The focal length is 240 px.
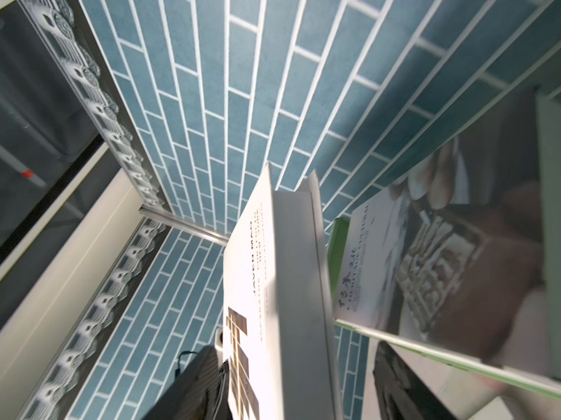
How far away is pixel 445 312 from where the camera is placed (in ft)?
0.527

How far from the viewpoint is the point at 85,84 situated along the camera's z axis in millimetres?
467

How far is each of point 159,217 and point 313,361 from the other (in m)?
0.925

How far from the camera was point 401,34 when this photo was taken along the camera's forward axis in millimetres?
257

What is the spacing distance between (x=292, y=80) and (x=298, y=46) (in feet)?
0.138

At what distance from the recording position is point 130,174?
28.73 inches

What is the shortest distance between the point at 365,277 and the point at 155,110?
1.511 feet

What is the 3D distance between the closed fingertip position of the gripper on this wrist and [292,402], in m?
0.020

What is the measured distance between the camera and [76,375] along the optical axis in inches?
27.05

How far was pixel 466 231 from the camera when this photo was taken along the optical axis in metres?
0.167

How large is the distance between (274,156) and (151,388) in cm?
74.0

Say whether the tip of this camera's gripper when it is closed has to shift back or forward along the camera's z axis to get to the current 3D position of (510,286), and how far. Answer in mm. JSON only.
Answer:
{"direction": "forward", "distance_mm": 33}

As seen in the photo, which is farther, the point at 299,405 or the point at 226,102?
the point at 226,102

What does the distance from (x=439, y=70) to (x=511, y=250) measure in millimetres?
228

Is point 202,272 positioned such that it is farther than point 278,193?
Yes

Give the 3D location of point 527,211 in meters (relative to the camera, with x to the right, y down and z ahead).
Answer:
(0.142, 0.001, 0.130)

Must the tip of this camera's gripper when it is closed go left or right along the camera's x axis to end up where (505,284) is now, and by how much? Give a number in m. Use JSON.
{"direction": "right", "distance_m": 0.125}

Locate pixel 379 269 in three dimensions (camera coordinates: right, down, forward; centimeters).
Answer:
(11.3, 6.4, 26.5)

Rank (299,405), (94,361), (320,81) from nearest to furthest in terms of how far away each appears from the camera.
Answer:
(299,405) < (320,81) < (94,361)

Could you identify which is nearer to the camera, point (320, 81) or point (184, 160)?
point (320, 81)

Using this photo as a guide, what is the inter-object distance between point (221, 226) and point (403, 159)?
656mm

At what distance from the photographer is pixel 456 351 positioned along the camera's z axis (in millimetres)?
144

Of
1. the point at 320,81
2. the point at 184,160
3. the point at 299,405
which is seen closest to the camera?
the point at 299,405

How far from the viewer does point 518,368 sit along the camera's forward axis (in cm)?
10.9

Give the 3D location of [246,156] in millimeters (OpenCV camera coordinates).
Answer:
(-68, -101, 499)

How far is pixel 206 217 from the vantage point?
83.6cm

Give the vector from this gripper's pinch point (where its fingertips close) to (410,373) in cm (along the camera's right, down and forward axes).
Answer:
(3.8, -0.6, -2.1)
